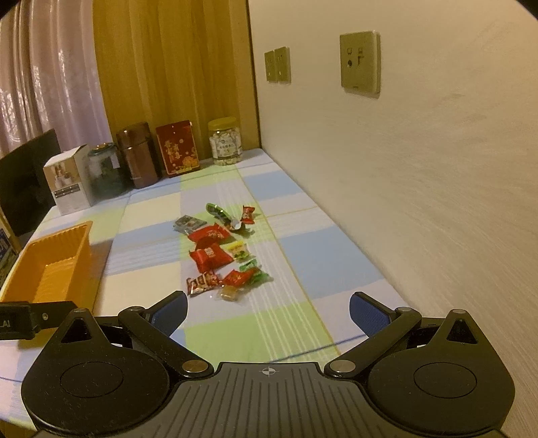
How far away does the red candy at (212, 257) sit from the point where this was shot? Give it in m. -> 0.395 metres
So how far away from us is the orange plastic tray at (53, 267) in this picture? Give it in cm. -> 43.6 centimetres
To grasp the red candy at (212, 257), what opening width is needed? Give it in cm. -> 3.8 centimetres
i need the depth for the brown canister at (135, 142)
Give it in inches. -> 25.3 inches
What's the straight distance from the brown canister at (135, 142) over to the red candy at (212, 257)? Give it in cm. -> 50.0 centimetres
